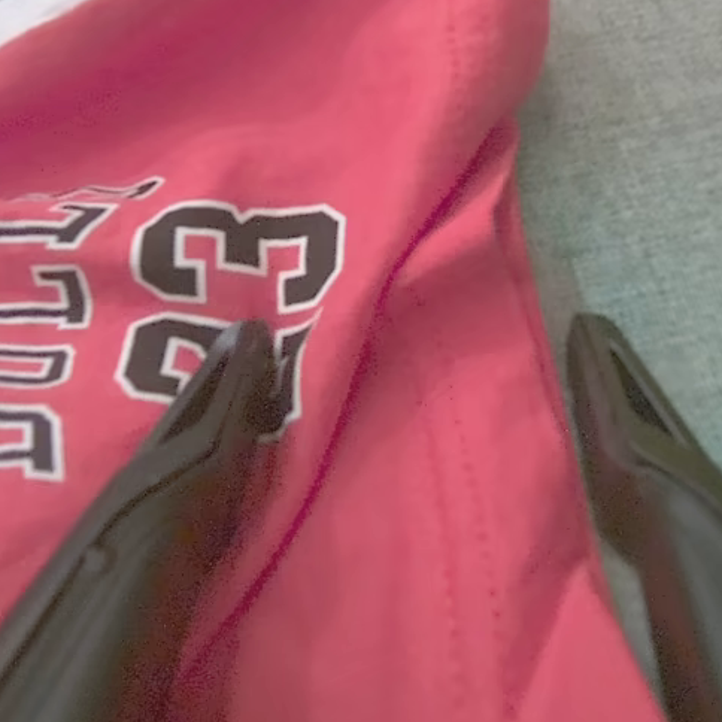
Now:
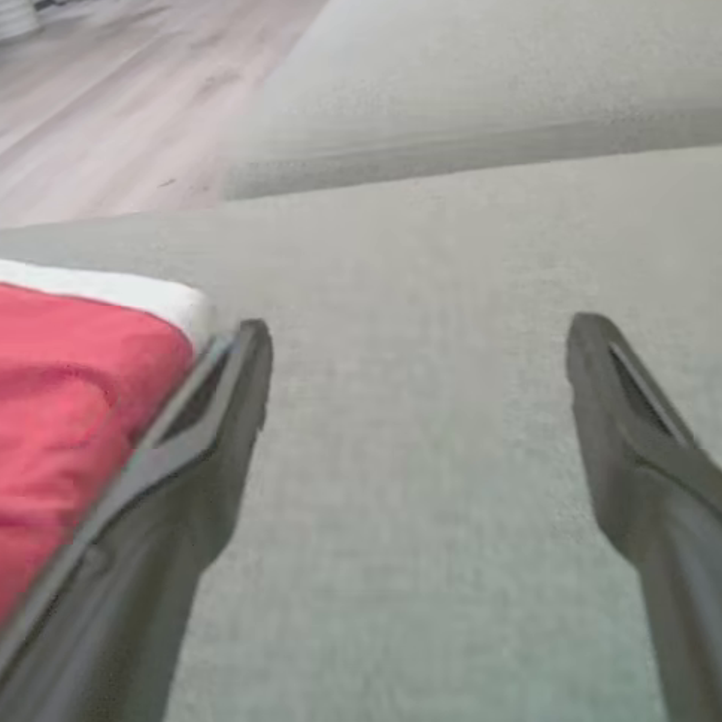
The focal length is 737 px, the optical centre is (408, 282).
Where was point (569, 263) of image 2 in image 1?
out of view
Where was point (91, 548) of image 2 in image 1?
on the gripper
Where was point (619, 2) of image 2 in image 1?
out of view
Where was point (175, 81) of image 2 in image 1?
out of view
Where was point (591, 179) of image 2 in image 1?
out of view
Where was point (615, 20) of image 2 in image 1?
out of view
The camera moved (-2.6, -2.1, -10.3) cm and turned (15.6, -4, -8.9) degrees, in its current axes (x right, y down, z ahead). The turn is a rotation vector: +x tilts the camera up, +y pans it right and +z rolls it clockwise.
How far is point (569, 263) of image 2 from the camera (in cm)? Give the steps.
Same point in image 1: out of view, so can't triangulate
Depth ~ 29.0 cm
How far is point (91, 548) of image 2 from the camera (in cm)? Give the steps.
Same point in image 1: it moves with the camera, so can't triangulate
Depth ~ 7.0 cm
